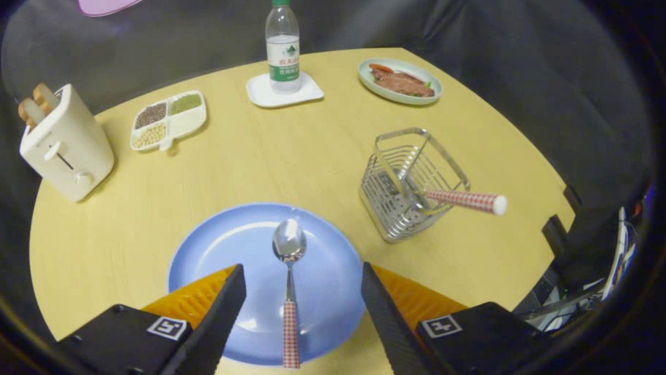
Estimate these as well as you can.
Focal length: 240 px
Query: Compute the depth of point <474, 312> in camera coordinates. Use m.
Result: 0.073 m or so.
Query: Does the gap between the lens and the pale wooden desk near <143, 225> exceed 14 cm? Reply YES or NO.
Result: YES.
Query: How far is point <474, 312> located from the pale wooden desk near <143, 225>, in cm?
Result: I get 36.3 cm.
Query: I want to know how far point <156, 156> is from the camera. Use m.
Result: It's 0.320 m away.
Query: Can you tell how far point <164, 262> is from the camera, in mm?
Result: Its depth is about 226 mm.
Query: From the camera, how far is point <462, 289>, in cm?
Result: It's roughly 23.9 cm from the lens.
